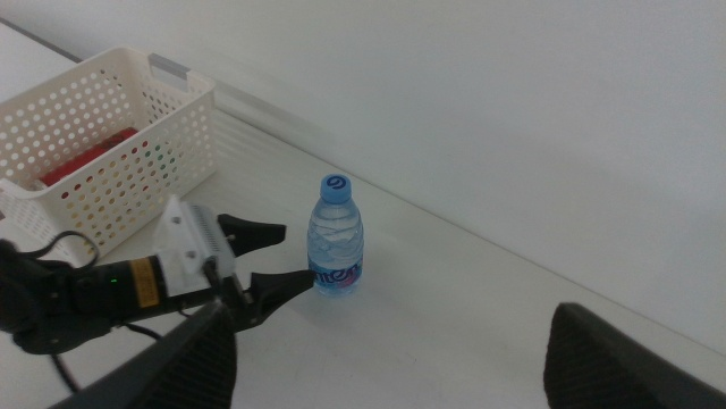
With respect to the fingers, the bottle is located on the left.
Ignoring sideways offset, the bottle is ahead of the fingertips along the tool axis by 39.9 cm.
